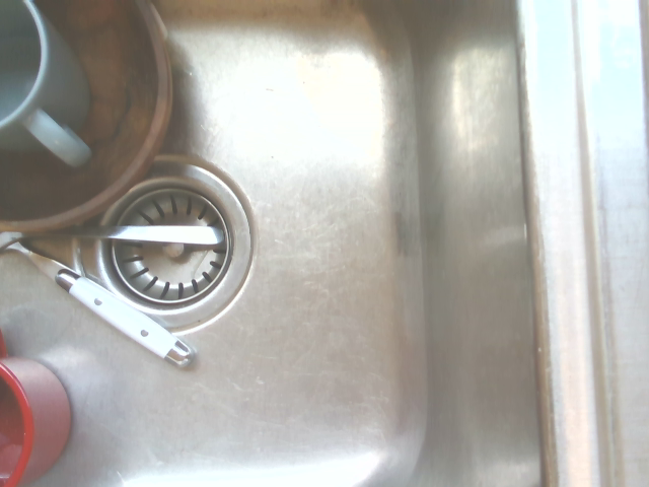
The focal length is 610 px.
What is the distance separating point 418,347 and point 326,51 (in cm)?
20.6

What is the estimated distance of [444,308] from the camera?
37.4cm

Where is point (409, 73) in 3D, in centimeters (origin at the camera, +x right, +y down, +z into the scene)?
(5.7, -11.4, 41.0)

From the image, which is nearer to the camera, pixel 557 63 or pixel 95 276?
pixel 557 63

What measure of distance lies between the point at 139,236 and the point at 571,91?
0.277 meters

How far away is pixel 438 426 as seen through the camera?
1.272 ft

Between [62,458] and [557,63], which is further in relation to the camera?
[62,458]

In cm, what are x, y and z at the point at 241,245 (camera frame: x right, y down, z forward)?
(-5.5, 0.0, 40.8)

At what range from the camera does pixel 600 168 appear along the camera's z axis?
23.4 centimetres

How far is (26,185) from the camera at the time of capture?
0.393 meters

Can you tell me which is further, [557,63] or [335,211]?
[335,211]

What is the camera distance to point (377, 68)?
0.411m

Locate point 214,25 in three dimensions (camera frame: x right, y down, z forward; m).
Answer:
(-0.073, -0.147, 0.413)

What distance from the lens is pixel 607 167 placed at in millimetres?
234

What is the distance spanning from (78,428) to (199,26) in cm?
27.6

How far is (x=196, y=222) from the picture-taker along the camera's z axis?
41.1 centimetres

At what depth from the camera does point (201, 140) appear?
1.349 feet

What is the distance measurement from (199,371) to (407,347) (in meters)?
0.137

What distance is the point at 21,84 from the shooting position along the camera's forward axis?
39.3cm

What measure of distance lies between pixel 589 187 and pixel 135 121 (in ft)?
0.924

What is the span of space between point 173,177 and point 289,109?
0.089m
